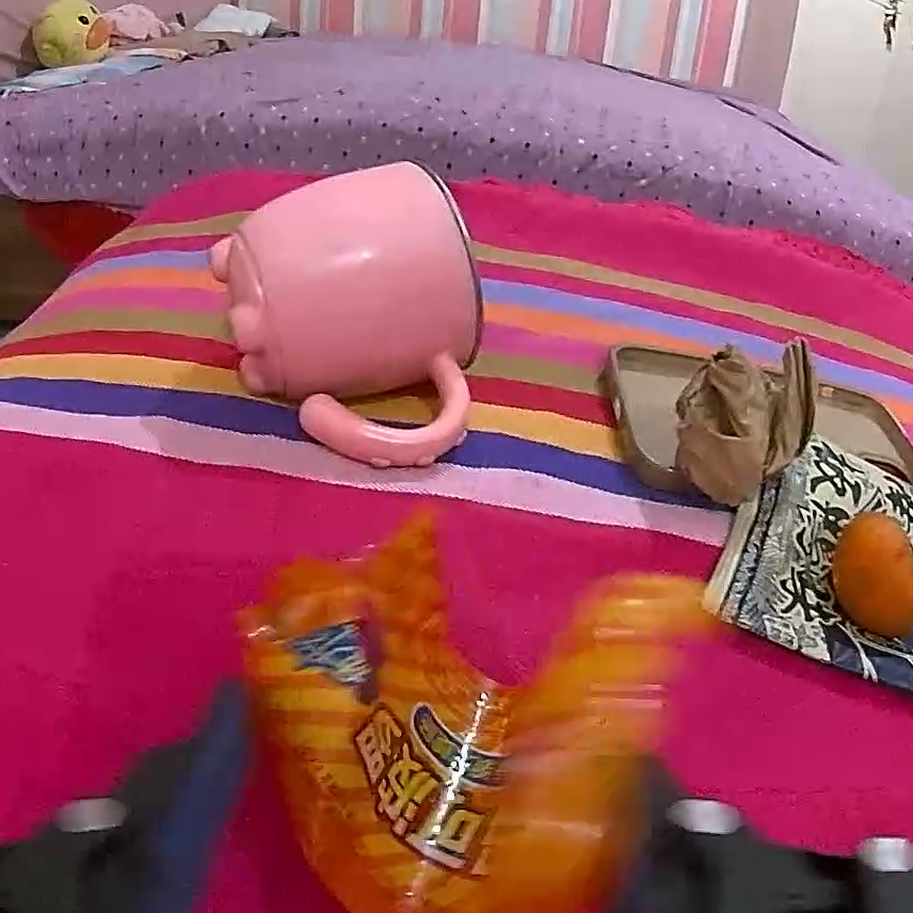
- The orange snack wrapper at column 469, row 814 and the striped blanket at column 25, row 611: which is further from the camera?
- the striped blanket
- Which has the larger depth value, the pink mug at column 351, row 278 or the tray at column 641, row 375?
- the tray
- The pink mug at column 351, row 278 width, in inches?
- 3.0 inches
